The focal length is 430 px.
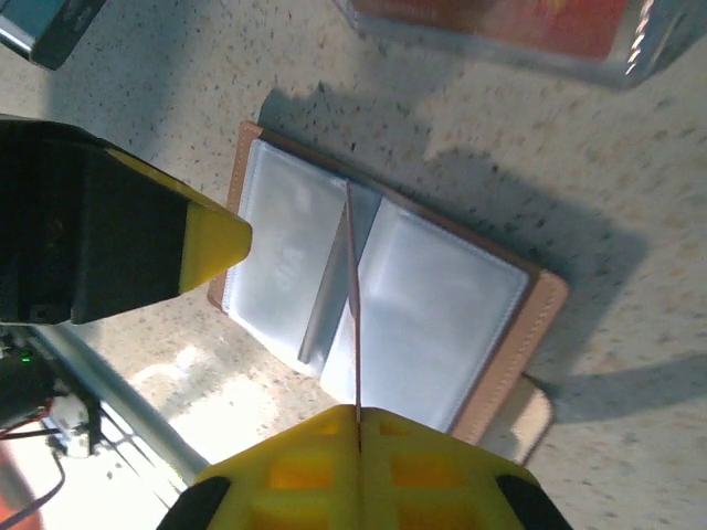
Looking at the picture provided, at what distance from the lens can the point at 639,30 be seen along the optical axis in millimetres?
114

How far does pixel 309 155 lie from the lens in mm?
187

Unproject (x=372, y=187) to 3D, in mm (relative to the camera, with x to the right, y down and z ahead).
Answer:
(7, -33, 174)

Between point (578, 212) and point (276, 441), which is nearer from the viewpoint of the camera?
point (276, 441)

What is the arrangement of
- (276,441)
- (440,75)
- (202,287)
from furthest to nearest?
(202,287), (440,75), (276,441)

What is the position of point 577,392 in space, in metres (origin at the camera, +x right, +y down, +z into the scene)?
(0.077, 0.043, 0.149)

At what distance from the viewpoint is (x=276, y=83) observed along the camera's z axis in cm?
19.4

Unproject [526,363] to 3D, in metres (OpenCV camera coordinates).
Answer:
(0.060, 0.033, 0.151)

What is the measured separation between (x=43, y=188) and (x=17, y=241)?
18 millimetres

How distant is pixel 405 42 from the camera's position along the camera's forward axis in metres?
0.16

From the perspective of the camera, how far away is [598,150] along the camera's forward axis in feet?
0.43

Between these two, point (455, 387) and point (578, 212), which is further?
point (455, 387)

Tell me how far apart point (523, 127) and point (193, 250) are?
0.12 metres

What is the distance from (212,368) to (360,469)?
0.751 ft

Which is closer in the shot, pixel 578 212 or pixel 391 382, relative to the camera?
pixel 578 212

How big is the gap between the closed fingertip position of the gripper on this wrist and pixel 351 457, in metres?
0.03

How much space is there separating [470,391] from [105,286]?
5.29 inches

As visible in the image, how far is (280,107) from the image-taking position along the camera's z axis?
7.73 inches

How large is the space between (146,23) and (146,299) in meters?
0.18

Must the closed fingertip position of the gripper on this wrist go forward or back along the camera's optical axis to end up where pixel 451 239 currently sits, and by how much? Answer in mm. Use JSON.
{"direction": "forward", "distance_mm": 61}

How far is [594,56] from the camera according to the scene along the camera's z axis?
0.393 ft

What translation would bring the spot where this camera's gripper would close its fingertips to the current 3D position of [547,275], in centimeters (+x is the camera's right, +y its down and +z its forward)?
(6.1, -3.3, 4.7)

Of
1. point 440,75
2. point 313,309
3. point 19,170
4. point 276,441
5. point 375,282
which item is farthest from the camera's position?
point 313,309

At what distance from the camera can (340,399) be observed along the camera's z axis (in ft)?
0.66

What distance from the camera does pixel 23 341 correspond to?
0.45m

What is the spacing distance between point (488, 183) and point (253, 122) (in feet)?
0.39

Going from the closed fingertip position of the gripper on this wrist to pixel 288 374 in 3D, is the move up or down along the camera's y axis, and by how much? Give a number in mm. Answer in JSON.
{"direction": "down", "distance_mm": 22}
